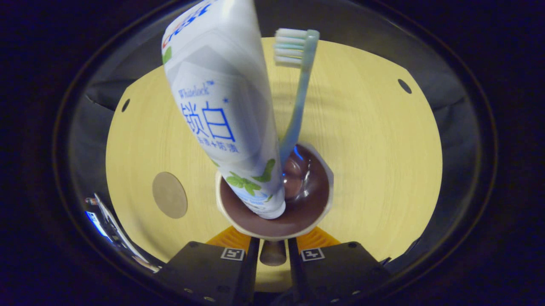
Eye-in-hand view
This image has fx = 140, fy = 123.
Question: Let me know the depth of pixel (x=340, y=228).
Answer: Around 185 mm

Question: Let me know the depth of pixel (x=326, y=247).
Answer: Around 68 mm

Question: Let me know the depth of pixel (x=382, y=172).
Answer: Around 183 mm

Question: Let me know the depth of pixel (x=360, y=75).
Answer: Around 188 mm

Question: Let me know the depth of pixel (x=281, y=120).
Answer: Around 195 mm

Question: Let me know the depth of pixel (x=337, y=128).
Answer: Around 189 mm

